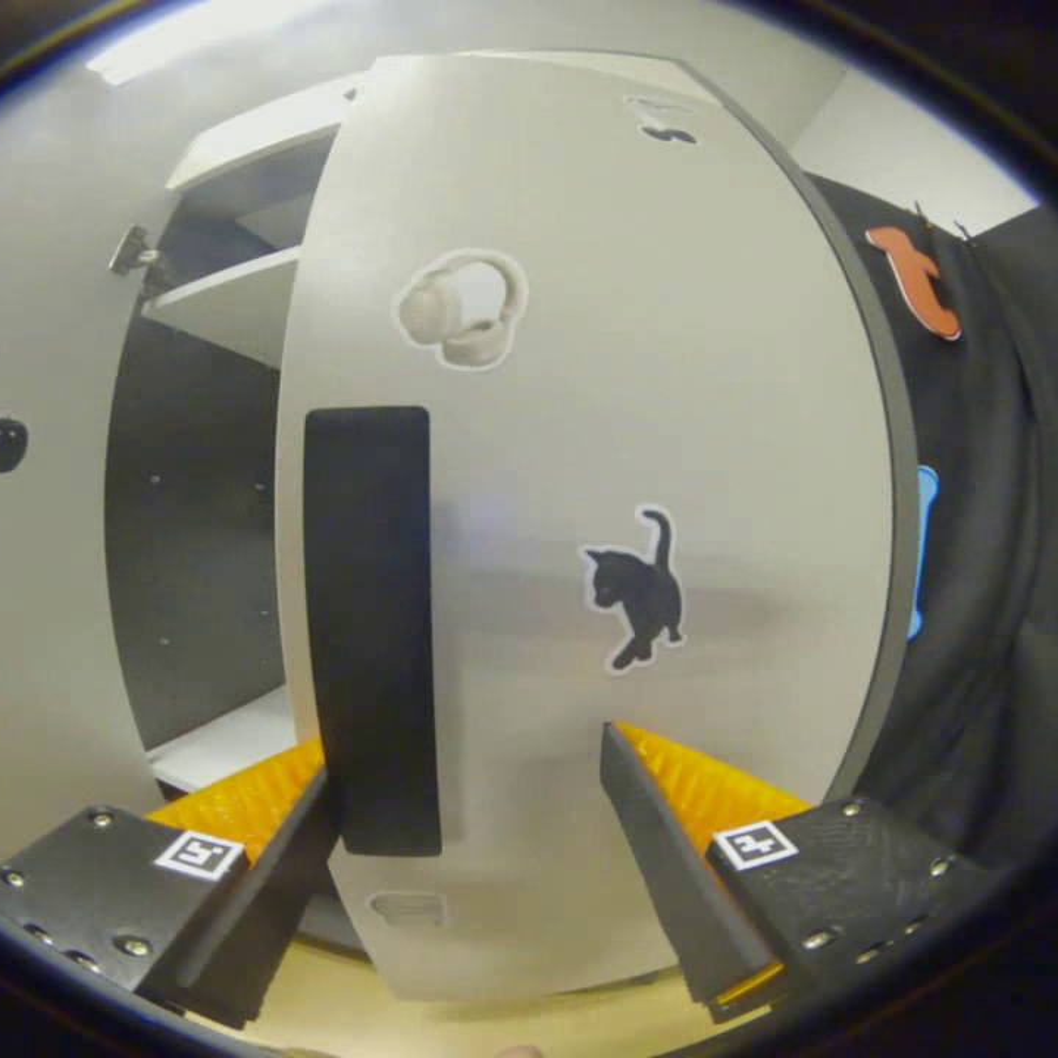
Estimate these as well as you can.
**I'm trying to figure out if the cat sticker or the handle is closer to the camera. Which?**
the handle

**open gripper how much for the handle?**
3.1cm

